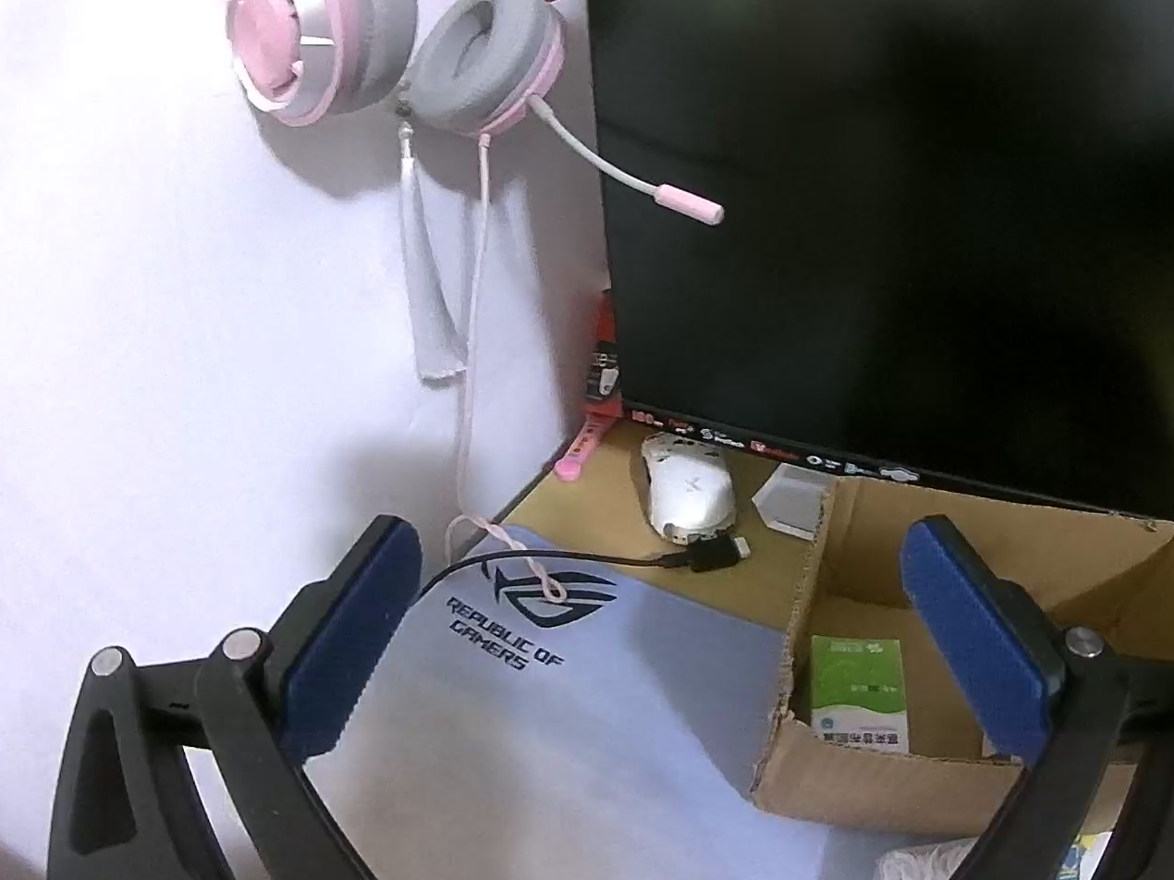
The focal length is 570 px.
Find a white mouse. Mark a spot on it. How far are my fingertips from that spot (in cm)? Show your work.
Where the fingertips would meet: at (661, 505), depth ≈ 13.1 cm
White mouse: at (682, 481), depth ≈ 39.3 cm
Forward = object depth - fingertip depth = 39.3 - 13.1 = 26.2 cm
Right of the fingertips ≈ 1.5 cm
Down from the fingertips ≈ 5.2 cm
Straight-line distance = sqrt(forward^2 + right^2 + down^2) = sqrt(26.2^2 + 1.5^2 + 5.2^2) = 26.8 cm
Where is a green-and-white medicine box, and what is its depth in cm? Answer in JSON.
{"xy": [857, 685], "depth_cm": 22.4}
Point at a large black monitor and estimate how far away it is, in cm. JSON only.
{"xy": [1037, 92], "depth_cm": 17.0}
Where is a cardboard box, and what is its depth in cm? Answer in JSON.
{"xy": [1098, 580], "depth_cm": 24.8}
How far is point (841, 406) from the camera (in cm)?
28.9
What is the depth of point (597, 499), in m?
0.42
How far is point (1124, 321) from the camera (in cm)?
19.6
